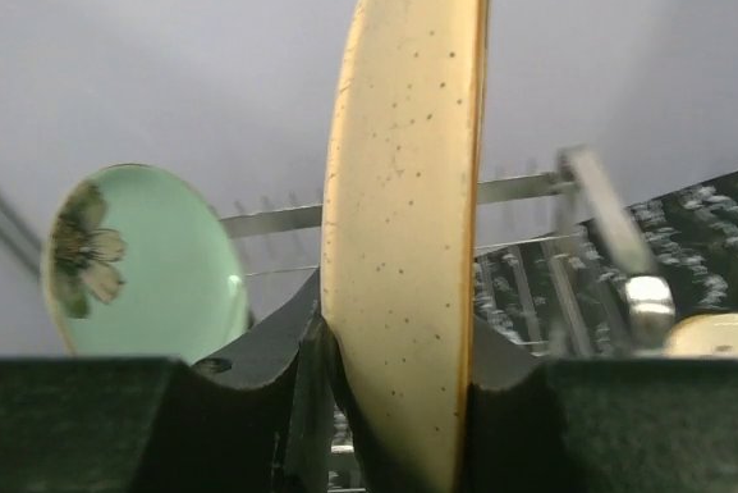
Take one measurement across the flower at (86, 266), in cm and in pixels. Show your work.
Physical size ~ 9.5 cm
Edges: (85, 317), (90, 182)
Size in the image = sqrt((90 - 85)**2 + (317 - 182)**2) = 135 px
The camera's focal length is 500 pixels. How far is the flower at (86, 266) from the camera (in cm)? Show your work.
Distance from the camera = focal length * physical size / size in the image = 500 * 9.5 / 135 = 35.2 cm
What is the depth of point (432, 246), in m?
0.072
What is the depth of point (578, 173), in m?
0.390
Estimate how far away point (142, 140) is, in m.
0.607
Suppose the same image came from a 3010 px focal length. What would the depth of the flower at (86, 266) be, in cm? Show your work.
Distance from the camera = focal length * physical size / size in the image = 3010 * 9.5 / 135 = 211.8 cm
